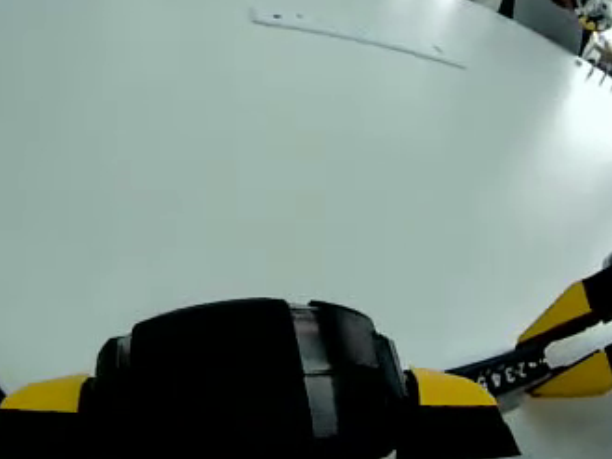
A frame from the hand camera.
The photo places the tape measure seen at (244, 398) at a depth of seven centimetres.
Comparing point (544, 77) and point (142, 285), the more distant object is point (544, 77).
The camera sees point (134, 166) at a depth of twenty-two centimetres.
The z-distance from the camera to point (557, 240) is twenty-nine centimetres.
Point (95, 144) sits twenty-two centimetres from the camera.
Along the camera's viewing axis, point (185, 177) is twenty-two centimetres out.
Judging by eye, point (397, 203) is twenty-six centimetres from the camera.
